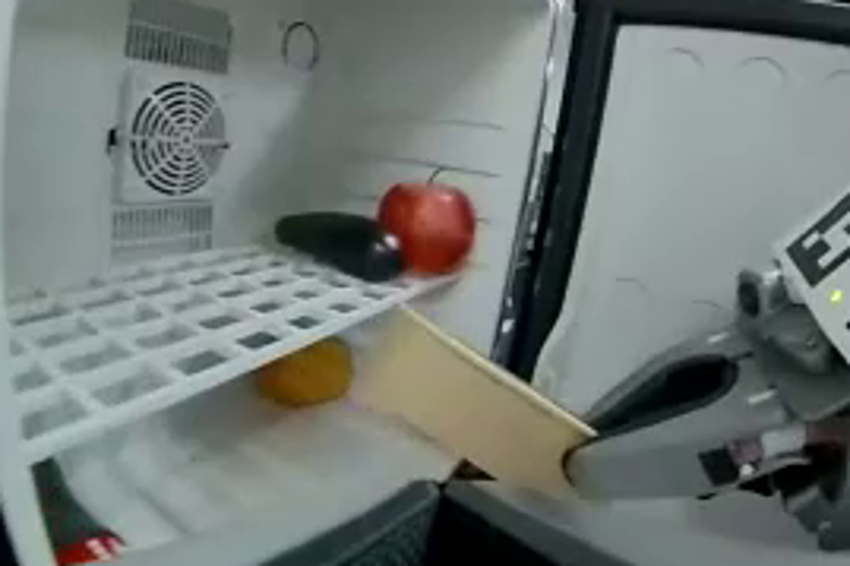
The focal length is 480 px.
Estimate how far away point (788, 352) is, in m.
0.17
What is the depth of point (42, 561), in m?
0.08
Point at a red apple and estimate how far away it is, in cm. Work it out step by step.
Position in the image: (428, 216)
Edges: (383, 229), (472, 229)
Apparent size = 472 - 383 = 89 px
Physical size ≈ 6.8 cm
Distance = focal length · physical size / apparent size = 480 · 6.8 / 89 = 36.7 cm
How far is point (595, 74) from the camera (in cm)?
34.6
